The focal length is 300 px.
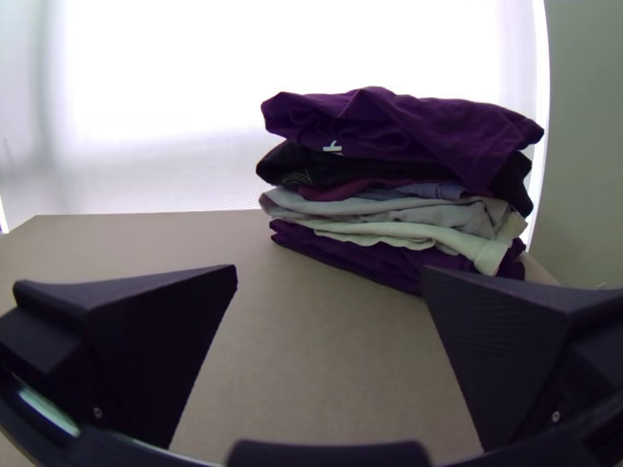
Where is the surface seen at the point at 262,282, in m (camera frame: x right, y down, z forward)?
(-0.059, 0.060, 0.354)

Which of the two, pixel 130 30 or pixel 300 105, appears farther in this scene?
pixel 130 30

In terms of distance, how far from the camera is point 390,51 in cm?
50.8

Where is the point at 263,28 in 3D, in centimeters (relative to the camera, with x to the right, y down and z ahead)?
(-10.6, -41.4, 49.6)

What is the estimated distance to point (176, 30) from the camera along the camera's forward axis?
49.2 centimetres

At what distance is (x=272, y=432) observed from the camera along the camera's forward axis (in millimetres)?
176

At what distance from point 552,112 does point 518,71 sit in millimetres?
144

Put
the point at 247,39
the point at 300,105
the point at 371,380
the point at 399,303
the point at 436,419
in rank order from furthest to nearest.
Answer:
1. the point at 247,39
2. the point at 300,105
3. the point at 399,303
4. the point at 371,380
5. the point at 436,419

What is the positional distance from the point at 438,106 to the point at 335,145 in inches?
4.72

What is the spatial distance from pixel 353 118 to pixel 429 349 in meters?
0.236

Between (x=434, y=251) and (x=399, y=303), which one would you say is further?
(x=399, y=303)

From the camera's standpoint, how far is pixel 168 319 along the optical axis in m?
0.068

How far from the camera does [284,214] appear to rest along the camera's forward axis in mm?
393

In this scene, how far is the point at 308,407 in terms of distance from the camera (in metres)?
0.196

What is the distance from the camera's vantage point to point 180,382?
0.071 m

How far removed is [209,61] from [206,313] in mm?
615

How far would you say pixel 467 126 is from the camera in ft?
0.745

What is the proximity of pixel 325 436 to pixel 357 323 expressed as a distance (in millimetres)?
124

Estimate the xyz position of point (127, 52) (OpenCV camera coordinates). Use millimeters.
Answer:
(-452, -410, 509)

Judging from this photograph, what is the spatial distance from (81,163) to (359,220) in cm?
78.1

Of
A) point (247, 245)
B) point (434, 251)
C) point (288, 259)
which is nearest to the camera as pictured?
point (434, 251)

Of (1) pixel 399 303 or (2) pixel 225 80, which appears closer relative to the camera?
(1) pixel 399 303

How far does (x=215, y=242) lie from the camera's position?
0.456 m
